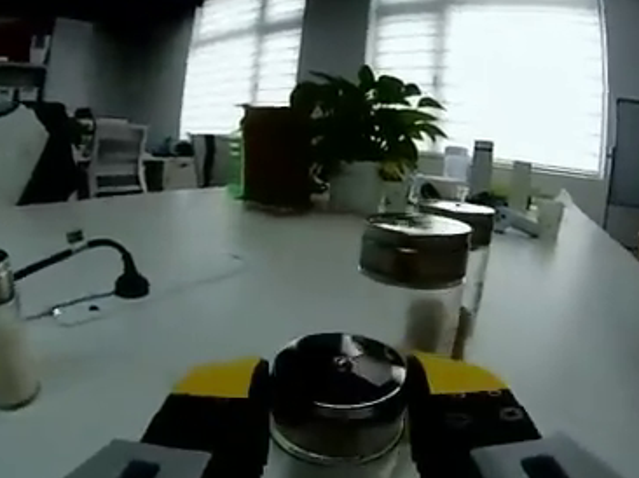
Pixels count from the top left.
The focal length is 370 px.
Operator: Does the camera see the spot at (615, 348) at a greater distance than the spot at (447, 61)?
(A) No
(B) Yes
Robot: A
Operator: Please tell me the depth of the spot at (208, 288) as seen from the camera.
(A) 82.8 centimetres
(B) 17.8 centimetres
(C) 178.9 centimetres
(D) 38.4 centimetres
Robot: D
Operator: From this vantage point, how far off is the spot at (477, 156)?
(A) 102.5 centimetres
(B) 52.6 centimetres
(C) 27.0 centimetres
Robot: A
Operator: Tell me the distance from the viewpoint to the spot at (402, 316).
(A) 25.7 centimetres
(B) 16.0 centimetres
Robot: B
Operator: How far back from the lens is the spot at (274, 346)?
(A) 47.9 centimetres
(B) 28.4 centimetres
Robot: B
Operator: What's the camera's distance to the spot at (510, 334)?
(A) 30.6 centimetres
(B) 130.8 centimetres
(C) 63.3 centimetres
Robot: A
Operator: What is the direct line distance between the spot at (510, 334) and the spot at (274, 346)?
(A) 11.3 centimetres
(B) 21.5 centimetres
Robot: B
